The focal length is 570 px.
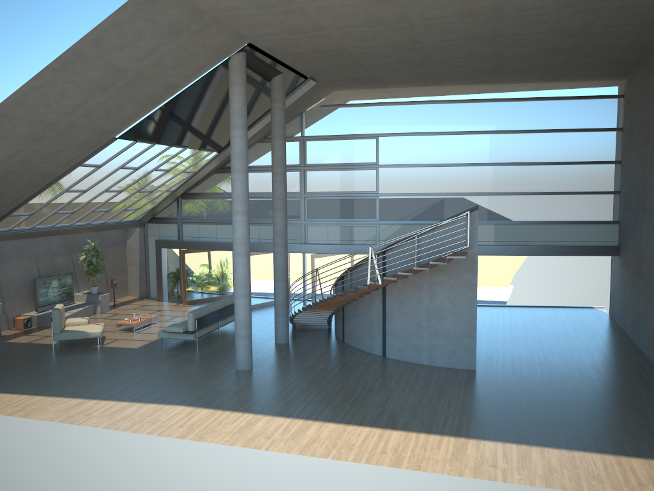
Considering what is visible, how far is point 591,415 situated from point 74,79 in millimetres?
10859

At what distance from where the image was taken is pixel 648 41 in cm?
1228

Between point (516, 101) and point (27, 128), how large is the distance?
13.2m

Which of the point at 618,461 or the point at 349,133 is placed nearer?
the point at 618,461

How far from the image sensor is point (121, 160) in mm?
14510

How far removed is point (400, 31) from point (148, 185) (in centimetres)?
950

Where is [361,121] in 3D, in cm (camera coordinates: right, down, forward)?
(108, -392, 1787)

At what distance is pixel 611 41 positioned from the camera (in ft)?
40.2

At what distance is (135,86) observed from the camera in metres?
11.3

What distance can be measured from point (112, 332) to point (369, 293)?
7.80 metres

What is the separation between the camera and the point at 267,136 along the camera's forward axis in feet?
61.6

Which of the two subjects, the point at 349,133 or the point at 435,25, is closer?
the point at 435,25

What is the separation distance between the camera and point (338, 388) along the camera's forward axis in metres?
11.4

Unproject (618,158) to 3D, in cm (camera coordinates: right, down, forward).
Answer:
(870, -258, 1691)

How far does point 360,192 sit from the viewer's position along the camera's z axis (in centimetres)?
1804

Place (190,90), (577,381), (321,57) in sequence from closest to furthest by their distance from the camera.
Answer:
(577,381)
(190,90)
(321,57)

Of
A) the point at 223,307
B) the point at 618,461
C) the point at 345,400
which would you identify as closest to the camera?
the point at 618,461

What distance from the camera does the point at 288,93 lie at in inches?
624

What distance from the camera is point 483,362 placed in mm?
13105

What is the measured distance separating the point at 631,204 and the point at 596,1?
7.45 m

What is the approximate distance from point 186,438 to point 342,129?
1153cm

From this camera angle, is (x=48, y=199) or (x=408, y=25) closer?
(x=408, y=25)

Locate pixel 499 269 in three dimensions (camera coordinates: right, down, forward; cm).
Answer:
(874, 122, 2875)
